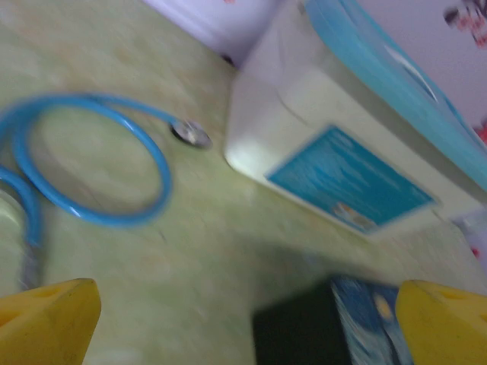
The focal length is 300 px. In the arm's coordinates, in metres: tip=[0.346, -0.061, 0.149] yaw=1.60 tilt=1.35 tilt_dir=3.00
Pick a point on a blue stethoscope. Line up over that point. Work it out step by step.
Blue stethoscope: at (19, 117)
Going straight down, the gripper lands at: (109, 362)
Offset right in the image: about -0.114 m
Offset up in the image: about 0.132 m
Image right, in the arm's axes = (cos(yaw), sin(yaw)) = (cos(1.60), sin(1.60)) = (-0.029, 1.000)
Image up, in the arm's axes = (-sin(yaw), cos(yaw)) = (-1.000, -0.029)
Move = offset right * image right + offset up * image up = -0.114 * (-0.029, 1.000) + 0.132 * (-1.000, -0.029) = (-0.129, -0.118) m
Goal = tip + move = (0.346, -0.061) + (-0.129, -0.118) = (0.217, -0.179) m
Length of the move = sqrt((-0.129)^2 + (-0.118)^2) = 0.175 m
Lined up before the move (within 0.02 m)? 0.175 >= 0.02, so no
